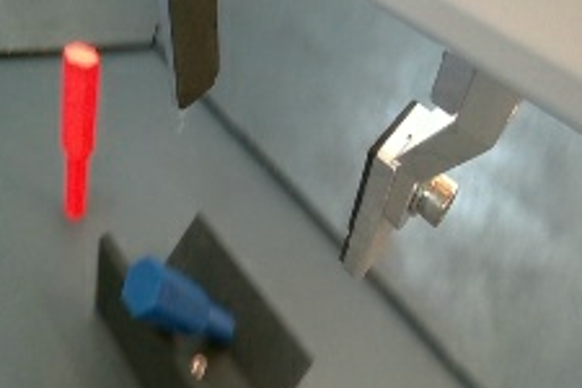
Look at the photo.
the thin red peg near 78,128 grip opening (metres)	0.023
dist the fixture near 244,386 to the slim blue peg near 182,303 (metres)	0.082
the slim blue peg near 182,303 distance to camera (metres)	0.211
